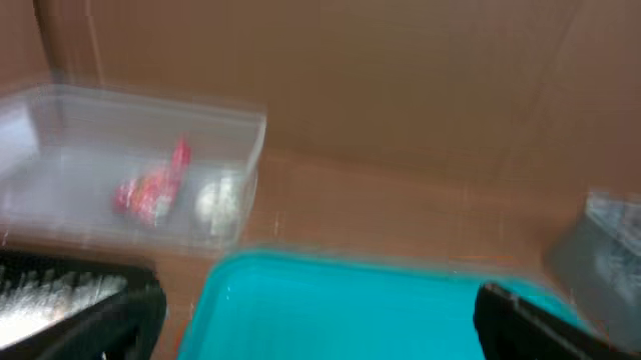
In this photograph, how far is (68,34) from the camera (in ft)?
1.808

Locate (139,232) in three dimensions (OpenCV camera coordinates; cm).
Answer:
(-21.0, 6.0, 37.4)

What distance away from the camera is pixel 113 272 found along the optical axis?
1.019 ft

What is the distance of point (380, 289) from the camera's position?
37.0 centimetres

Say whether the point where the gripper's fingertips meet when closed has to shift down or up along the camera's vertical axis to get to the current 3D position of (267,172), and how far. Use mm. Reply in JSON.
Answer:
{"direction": "up", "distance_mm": 48}

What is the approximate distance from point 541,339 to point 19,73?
0.742 metres

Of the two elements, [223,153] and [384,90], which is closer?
[223,153]

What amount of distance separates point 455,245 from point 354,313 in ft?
0.696

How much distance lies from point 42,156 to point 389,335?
506mm

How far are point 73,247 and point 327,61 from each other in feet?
1.450

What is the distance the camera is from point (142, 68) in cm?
57.3

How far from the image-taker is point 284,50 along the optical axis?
21.59 inches

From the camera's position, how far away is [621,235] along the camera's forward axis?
0.377m

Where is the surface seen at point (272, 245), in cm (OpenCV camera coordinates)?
(-6.1, 8.1, 40.6)

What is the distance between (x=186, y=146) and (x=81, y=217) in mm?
169

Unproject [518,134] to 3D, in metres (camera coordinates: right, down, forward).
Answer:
(0.368, -0.087, 0.603)

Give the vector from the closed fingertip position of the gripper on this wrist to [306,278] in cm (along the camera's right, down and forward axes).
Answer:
(-1.5, 7.6, 27.0)

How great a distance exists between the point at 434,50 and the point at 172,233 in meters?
0.483

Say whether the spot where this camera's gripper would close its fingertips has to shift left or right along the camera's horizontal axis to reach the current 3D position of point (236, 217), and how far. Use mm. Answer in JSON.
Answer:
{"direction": "left", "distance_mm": 103}

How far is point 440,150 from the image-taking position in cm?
62.6

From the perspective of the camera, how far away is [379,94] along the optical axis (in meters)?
0.578

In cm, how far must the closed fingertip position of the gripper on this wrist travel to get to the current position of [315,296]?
26.7

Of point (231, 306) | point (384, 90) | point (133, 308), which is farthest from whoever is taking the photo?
point (384, 90)

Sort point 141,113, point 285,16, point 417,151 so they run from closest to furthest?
point 141,113
point 285,16
point 417,151

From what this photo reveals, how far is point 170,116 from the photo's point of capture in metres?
0.473

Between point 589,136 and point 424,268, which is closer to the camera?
point 424,268

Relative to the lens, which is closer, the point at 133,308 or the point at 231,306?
the point at 133,308
